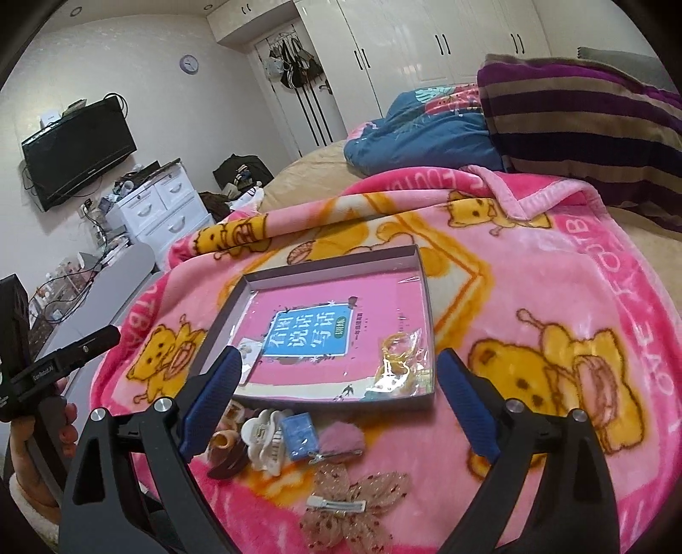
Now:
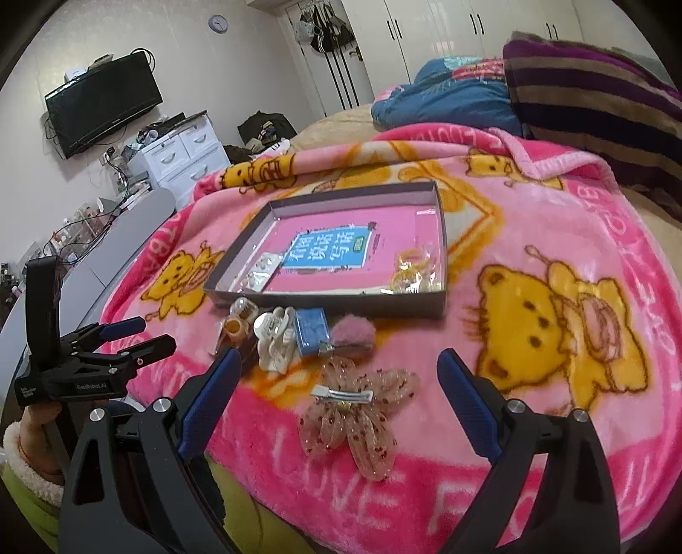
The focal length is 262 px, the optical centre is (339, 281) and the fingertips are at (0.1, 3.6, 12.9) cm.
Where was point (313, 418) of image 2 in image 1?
[312, 522]
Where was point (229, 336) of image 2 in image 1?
[219, 447]
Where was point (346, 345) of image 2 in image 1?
[335, 454]
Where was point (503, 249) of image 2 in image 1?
[494, 319]
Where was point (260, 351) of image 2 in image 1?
[251, 456]
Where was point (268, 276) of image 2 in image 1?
[249, 367]
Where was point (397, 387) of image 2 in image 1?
[389, 491]
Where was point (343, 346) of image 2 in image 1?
[332, 455]
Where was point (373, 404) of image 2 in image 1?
[366, 511]
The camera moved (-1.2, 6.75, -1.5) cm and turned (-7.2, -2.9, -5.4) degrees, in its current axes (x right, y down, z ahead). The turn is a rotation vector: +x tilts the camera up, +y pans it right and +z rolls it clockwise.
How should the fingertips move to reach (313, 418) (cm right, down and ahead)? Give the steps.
Same point in image 1: (312, 522)
Lens distortion: too large to triangulate
Depth ≈ 17.9 cm
Right of the camera ≈ -2.0 cm
Down from the camera ≈ 10.4 cm
Offset = (right, down, depth) − fingertips = (-2.0, 10.4, 17.9) − (0.1, 3.6, 12.9) = (-2.1, 6.8, 5.0) cm
Between the fingers? no
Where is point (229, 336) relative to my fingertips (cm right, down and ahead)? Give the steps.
Same point in image 1: (219, 447)
Lens distortion: too large to triangulate
Depth ≈ 22.8 cm
Right of the camera ≈ -10.4 cm
Down from the camera ≈ 5.2 cm
Offset = (right, down, depth) − fingertips = (-10.4, 5.2, 22.8) − (0.1, 3.6, 12.9) = (-10.5, 1.6, 9.9) cm
Between the fingers? no
